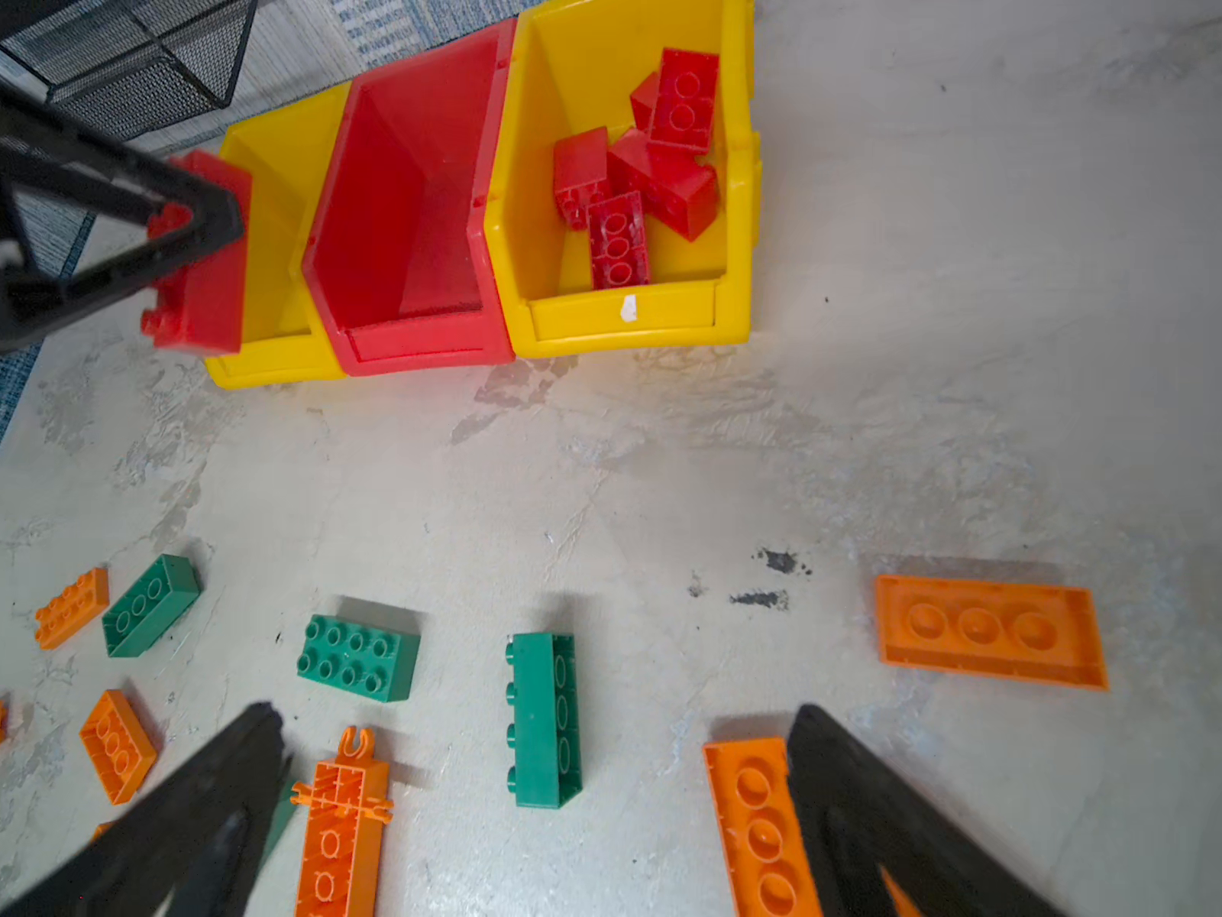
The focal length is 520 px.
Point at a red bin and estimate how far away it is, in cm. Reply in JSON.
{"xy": [398, 265], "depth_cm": 36.5}
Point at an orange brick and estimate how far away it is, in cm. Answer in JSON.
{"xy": [952, 625], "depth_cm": 19.4}
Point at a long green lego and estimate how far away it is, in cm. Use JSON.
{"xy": [163, 594], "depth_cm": 35.1}
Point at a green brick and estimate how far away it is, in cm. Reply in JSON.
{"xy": [545, 778], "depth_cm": 21.1}
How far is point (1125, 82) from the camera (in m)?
0.24
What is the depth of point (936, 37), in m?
0.28
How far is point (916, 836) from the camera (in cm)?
6.5
